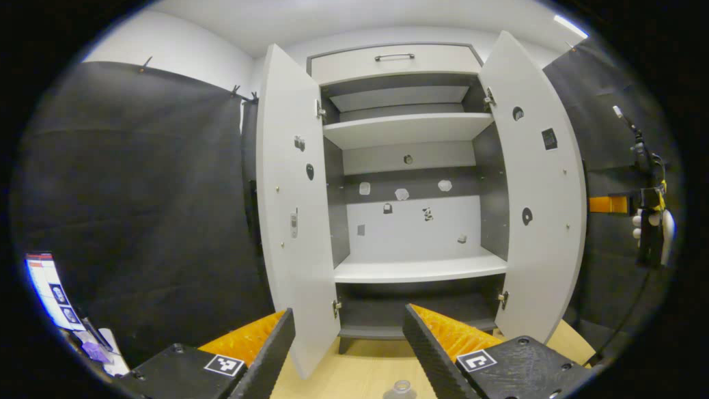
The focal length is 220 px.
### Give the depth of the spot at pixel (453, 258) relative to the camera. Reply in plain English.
The camera is 592 millimeters from the spot at pixel (453, 258).

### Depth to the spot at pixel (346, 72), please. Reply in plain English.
Its depth is about 509 millimeters.

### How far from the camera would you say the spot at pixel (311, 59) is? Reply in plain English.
That's 536 millimeters.

